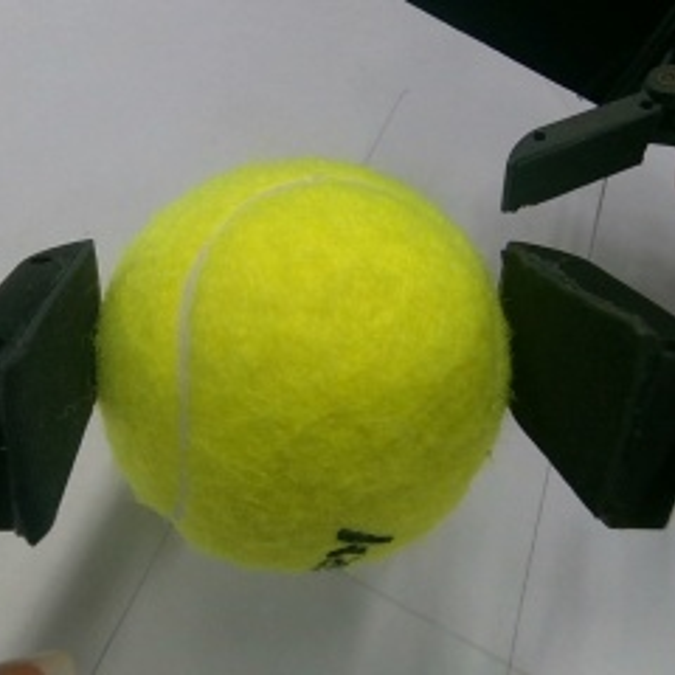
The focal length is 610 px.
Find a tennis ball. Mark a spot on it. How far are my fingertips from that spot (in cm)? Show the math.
Where the fingertips would meet: pixel (285, 311), depth: about 10.8 cm
Tennis ball: pixel (305, 361), depth: about 7.9 cm
Forward = object depth - fingertip depth = 7.9 - 10.8 = -2.9 cm
Right of the fingertips: about 0.1 cm
Down from the fingertips: about 0.8 cm
Total distance = sqrt(forward^2 + right^2 + down^2) = sqrt((-2.9)^2 + 0.1^2 + 0.8^2) = 3.0 cm
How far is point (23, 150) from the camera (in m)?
0.18
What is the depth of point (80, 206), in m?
0.18
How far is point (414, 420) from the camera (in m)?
0.08
